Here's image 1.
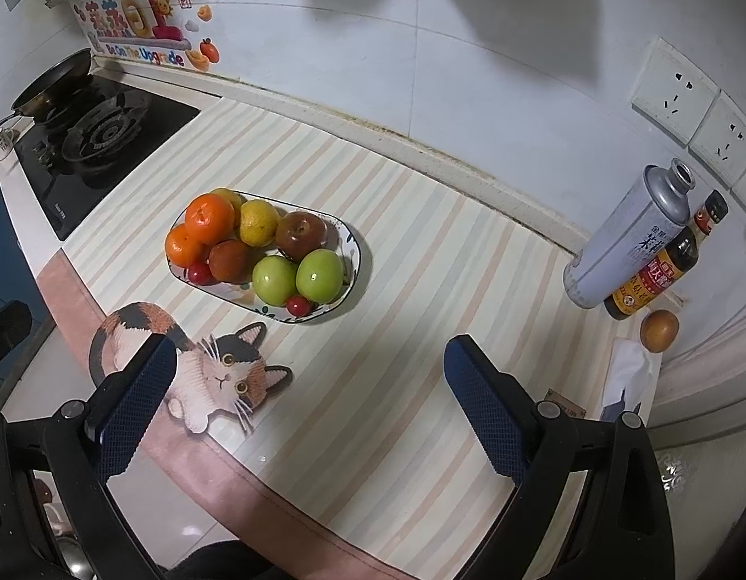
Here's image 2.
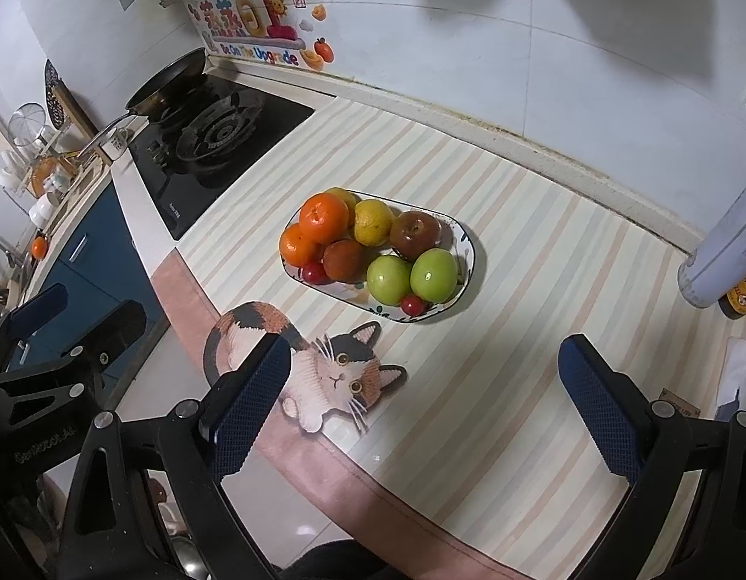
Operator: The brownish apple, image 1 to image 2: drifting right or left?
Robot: Right
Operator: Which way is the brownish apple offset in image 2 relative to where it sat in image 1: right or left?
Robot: Right
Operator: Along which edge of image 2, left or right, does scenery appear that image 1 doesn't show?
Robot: Left
